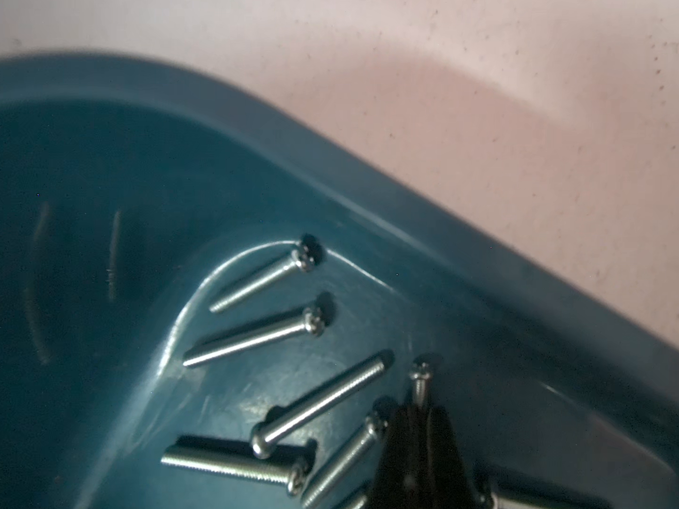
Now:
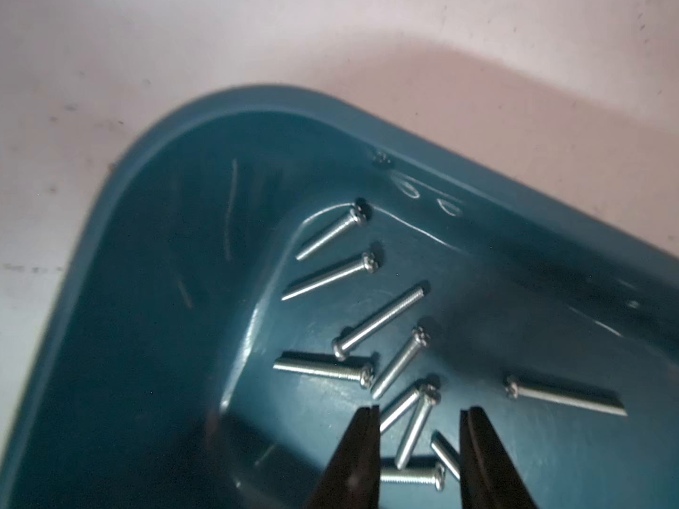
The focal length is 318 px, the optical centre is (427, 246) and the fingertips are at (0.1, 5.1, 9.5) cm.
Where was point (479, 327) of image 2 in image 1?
[451, 416]
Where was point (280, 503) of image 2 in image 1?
out of view
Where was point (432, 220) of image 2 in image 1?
[400, 273]
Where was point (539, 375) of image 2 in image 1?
[523, 479]
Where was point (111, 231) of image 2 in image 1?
out of view
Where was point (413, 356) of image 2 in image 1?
[364, 452]
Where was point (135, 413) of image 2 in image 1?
out of view
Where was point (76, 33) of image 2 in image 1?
out of view
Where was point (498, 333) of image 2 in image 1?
[474, 425]
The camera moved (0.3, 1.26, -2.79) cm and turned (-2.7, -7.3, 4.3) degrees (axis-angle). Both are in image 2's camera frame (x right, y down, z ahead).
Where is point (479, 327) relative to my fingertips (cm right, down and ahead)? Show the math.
Same point in image 1: (451, 416)
Lens distortion: small
Corrected for the turn = (451, 416) rotated by (2.7, 7.3, -4.3) degrees = (503, 397)
Shift in y = 397 - 327 = 70 px
Pixels from centre = 397 - 246 = 151 px
Depth = (focal length * move down - pixels from centre * move ahead) / shift = (318 * 1.26 - 151 * (-2.79)) / 70 = (400.68 - (-421.29)) / 70 = 821.97 / 70 = 11.7 cm
Right of the camera ≈ 1.9 cm
Down from the camera ≈ 2.8 cm
From the fingertips = (right, down, depth) - fingertips = (1.9, 2.8, 11.7) - (0.1, 5.1, 9.5) = (1.8, -2.3, 2.2) cm
Between the fingers? no
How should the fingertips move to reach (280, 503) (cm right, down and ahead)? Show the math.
Same point in image 1: out of view, so can't triangulate
Depth by eye ≈ 13.7 cm
Right of the camera ≈ -6.4 cm
Down from the camera ≈ 10.4 cm
From the fingertips = (right, down, depth) - fingertips = (-6.4, 10.4, 13.7) - (0.1, 5.1, 9.5) = (-6.5, 5.3, 4.2) cm
Between the fingers? no
